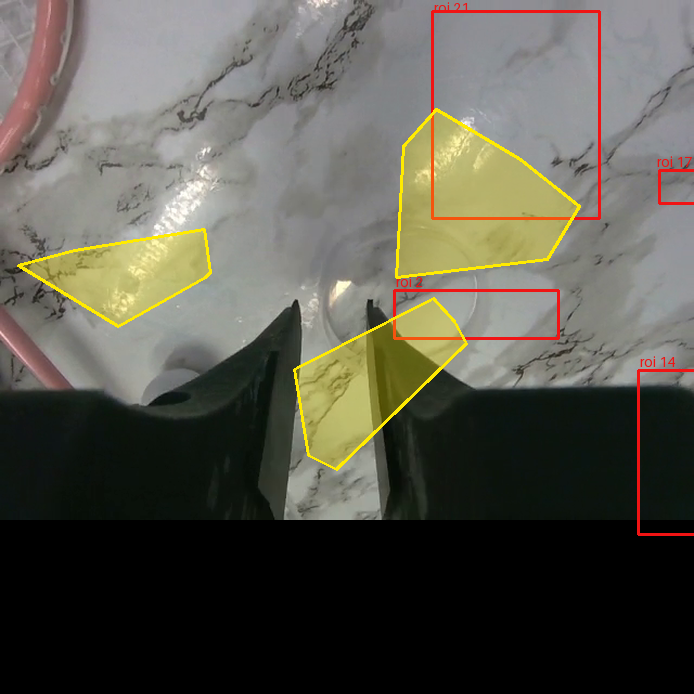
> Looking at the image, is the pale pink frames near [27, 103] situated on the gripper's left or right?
Left.
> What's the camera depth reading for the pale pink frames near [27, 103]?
12.3 cm.
